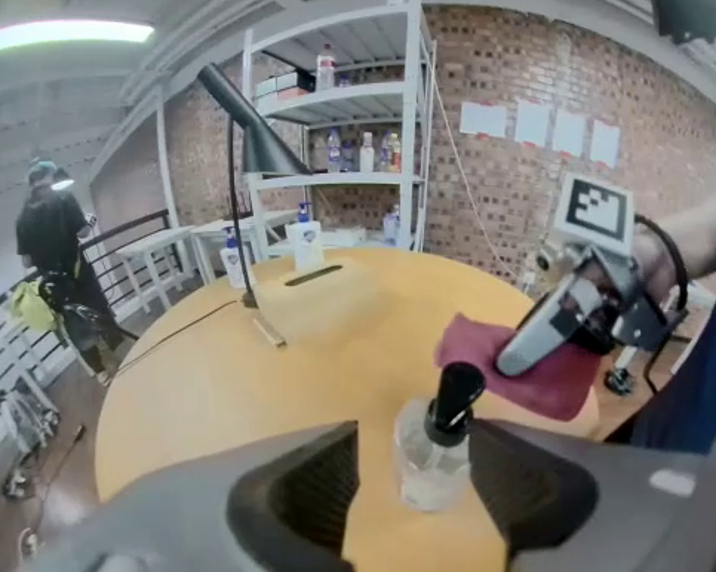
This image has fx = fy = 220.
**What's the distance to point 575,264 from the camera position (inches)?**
It's roughly 5.1 inches from the lens.

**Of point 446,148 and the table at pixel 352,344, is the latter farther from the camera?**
no

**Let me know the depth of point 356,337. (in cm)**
Point 356,337 sits about 38.6 centimeters away.

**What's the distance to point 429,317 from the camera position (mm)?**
That's 420 millimeters.

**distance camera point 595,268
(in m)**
The camera is 0.119 meters from point 595,268.

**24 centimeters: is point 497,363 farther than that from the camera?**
no

